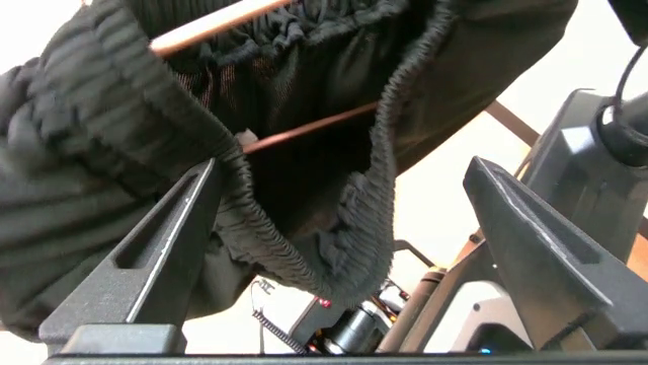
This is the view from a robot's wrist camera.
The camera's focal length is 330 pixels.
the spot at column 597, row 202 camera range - 38.0cm
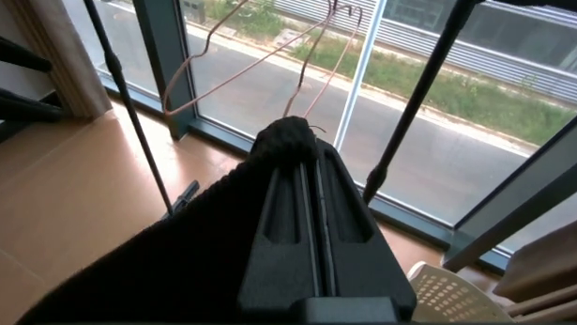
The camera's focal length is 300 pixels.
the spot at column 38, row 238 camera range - 116.3cm
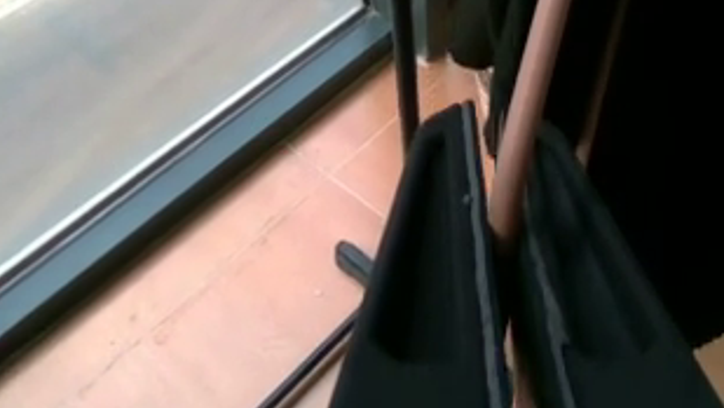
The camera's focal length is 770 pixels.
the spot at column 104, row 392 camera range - 119.4cm
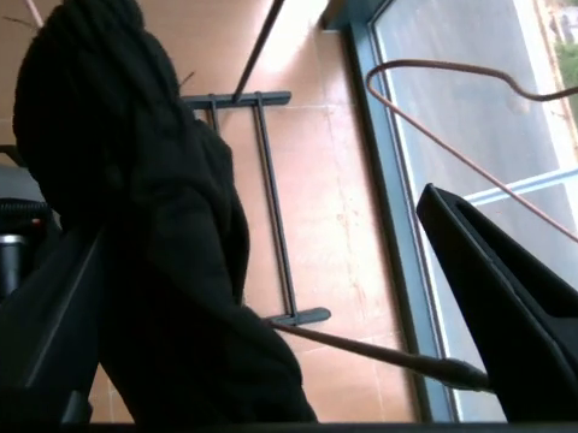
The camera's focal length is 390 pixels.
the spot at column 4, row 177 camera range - 88.2cm
